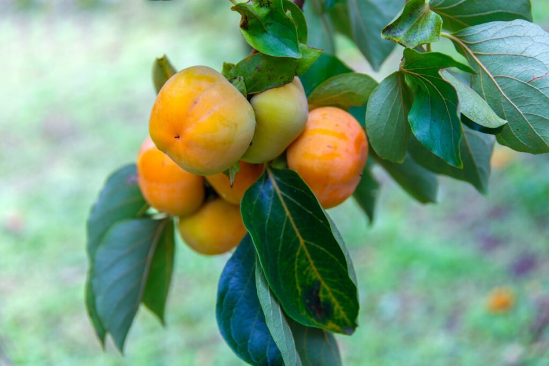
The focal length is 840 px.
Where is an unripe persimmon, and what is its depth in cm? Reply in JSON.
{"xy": [201, 120], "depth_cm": 49.0}
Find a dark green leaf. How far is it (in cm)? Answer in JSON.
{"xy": [299, 251], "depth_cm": 53.9}
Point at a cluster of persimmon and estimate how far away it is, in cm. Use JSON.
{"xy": [247, 139], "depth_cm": 50.0}
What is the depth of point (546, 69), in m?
0.496
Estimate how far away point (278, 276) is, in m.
0.536
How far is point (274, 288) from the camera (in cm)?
52.6
